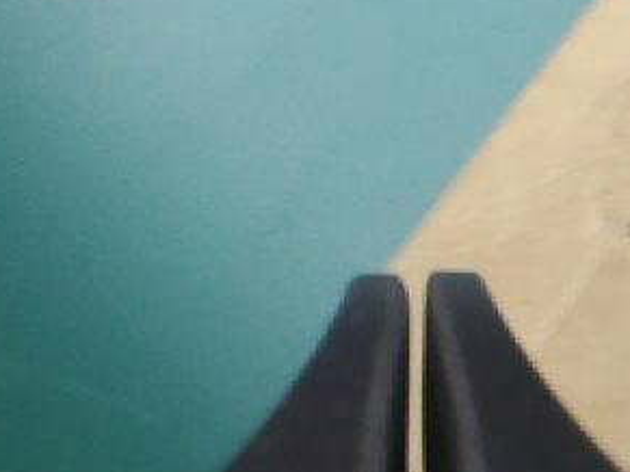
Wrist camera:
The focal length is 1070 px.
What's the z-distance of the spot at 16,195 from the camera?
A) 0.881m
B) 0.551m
B) 0.551m
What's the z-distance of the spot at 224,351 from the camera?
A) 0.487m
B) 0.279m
A) 0.487m
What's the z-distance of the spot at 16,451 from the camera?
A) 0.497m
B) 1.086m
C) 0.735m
A) 0.497m
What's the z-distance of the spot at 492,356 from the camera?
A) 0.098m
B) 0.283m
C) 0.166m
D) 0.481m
A) 0.098m
